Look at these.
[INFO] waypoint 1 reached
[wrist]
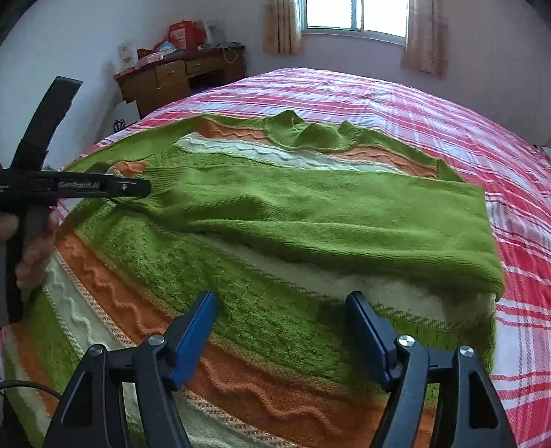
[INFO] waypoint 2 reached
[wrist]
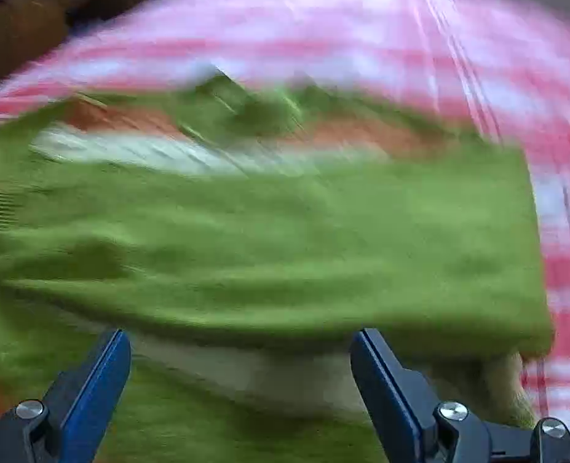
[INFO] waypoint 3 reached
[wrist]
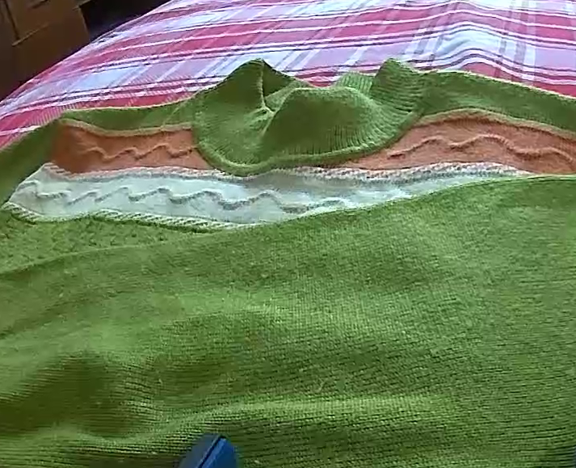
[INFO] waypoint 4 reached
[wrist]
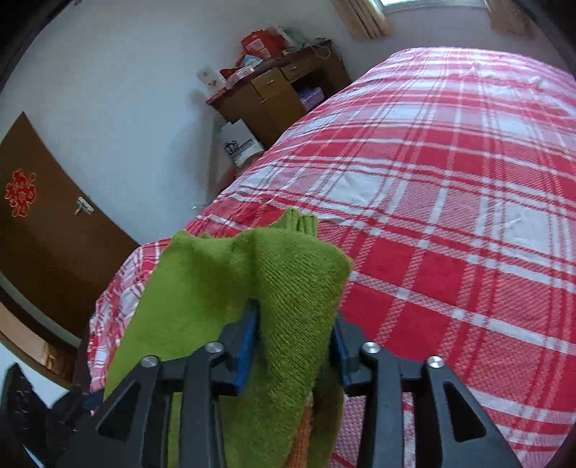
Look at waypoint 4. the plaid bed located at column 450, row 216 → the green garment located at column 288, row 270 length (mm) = 130
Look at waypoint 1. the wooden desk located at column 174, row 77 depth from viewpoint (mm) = 1318
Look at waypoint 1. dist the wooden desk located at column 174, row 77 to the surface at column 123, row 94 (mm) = 555
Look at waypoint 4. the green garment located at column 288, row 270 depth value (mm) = 94
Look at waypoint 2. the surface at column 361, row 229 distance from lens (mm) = 191
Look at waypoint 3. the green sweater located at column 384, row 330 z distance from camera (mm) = 134
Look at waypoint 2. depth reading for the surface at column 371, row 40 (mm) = 446
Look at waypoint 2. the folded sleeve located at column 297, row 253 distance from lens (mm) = 180
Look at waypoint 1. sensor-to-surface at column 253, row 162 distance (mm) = 238
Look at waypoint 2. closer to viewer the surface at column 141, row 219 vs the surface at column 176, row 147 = surface at column 141, row 219
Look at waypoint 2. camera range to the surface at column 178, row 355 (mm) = 138
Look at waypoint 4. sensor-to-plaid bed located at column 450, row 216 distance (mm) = 132
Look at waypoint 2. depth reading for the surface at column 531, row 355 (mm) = 122
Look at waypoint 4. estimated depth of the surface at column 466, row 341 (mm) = 85
